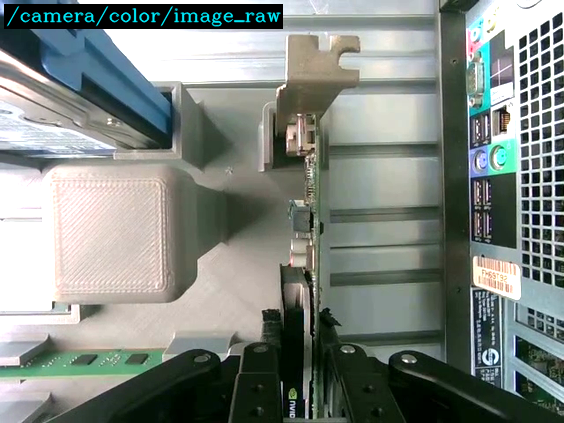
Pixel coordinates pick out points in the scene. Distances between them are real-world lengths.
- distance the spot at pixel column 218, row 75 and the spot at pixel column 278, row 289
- ~13.6 cm
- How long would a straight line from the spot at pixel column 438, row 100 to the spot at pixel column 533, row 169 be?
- ~7.4 cm
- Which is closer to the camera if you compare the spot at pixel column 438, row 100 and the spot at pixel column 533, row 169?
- the spot at pixel column 533, row 169
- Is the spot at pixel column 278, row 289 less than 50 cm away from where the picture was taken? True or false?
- true
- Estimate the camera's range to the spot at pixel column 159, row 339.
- ~20.9 cm
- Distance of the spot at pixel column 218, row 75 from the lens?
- ~21.3 cm
